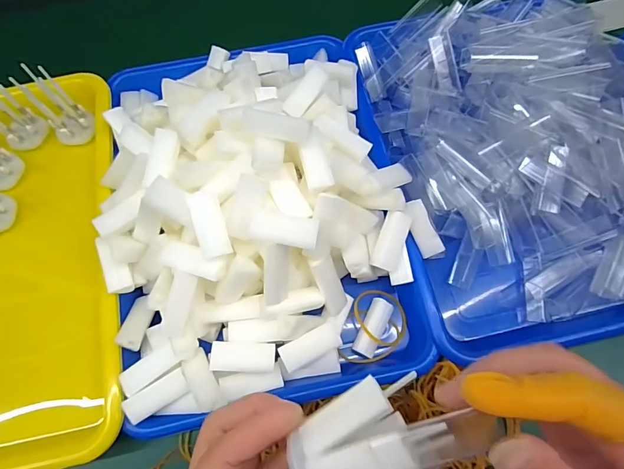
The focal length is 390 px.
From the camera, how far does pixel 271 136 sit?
0.26m

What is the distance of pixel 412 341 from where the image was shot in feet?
1.02

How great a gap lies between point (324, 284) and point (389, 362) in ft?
0.28

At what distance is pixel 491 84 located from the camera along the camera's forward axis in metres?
0.35

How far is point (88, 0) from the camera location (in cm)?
121.3

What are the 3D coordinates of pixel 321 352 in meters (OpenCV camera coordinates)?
(0.007, 0.089, 0.292)

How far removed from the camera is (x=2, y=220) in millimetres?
343

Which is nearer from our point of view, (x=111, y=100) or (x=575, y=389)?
(x=575, y=389)

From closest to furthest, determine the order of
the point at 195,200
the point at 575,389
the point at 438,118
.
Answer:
the point at 575,389 < the point at 195,200 < the point at 438,118

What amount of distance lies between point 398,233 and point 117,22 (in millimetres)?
1446

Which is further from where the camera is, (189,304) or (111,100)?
(111,100)

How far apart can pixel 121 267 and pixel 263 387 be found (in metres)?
0.14

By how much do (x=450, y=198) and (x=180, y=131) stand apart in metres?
0.23

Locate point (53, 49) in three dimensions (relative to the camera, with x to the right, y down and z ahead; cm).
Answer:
(-80.8, -57.7, 121.4)

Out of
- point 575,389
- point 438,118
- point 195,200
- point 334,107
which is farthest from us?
point 438,118

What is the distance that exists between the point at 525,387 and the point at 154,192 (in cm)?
23.5

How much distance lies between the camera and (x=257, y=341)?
290mm

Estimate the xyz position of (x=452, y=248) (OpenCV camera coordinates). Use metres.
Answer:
(0.120, 0.012, 0.333)

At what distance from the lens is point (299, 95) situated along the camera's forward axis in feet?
1.01

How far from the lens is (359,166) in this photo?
0.963 feet

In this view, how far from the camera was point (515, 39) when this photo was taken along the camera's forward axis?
35.3 centimetres

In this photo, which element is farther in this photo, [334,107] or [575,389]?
[334,107]

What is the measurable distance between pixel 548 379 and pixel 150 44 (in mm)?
1695
